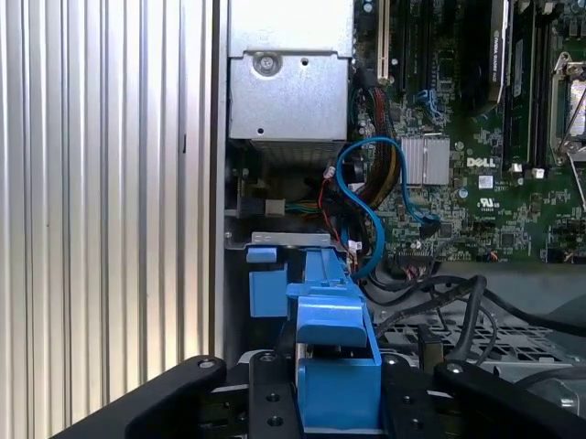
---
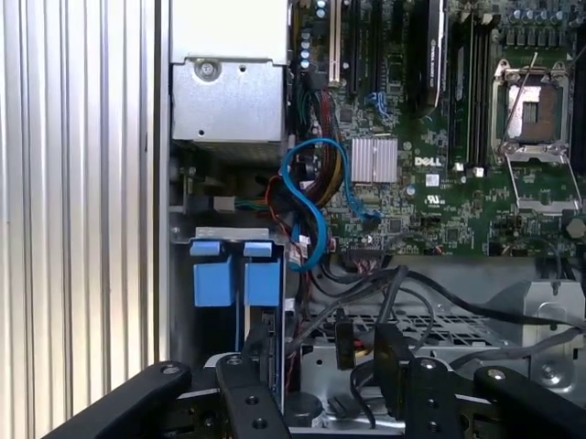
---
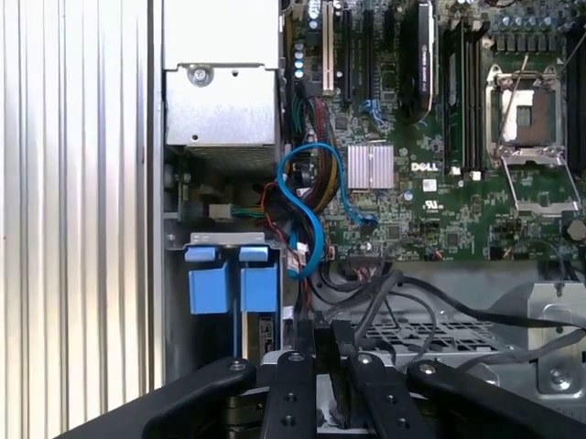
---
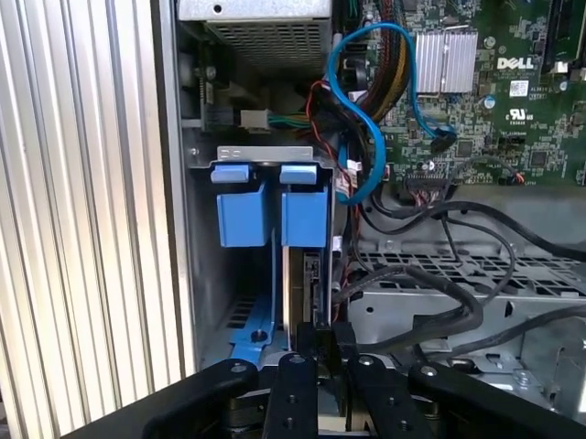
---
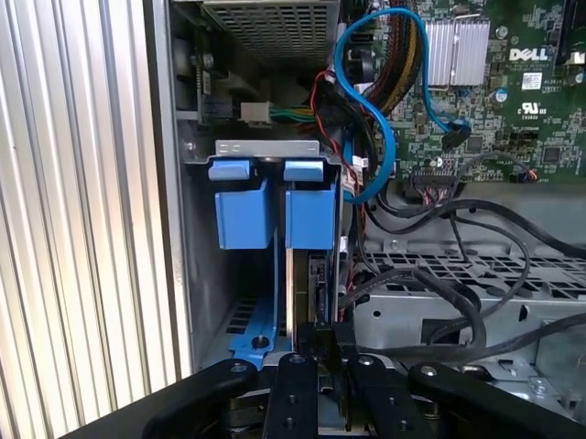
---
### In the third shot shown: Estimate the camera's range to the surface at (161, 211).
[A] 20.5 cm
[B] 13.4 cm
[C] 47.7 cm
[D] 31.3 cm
A

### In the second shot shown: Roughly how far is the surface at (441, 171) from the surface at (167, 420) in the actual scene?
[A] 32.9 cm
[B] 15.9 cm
A

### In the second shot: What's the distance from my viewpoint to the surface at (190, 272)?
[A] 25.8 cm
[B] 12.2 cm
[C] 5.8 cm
A

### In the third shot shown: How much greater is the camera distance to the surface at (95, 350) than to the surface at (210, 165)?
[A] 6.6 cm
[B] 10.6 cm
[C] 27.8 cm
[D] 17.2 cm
B

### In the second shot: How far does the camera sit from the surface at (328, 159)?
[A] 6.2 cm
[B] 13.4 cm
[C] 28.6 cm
C

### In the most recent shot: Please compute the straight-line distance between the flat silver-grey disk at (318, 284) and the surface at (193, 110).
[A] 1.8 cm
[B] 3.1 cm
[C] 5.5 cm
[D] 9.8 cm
D

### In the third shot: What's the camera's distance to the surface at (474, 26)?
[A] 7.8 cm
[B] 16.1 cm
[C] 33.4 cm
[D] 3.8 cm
C

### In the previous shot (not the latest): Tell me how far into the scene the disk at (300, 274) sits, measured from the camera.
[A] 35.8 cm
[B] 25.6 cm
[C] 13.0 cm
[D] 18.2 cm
D

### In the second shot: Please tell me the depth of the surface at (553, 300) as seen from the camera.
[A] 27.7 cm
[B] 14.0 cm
A

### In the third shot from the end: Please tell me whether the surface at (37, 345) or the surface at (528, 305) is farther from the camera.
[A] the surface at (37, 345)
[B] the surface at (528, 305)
A

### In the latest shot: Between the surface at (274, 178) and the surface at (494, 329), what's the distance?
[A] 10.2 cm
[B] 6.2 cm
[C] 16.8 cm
C

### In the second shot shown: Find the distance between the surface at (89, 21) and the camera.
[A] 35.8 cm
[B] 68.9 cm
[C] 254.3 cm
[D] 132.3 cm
A

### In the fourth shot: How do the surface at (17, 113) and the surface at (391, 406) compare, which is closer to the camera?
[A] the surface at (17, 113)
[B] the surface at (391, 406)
B

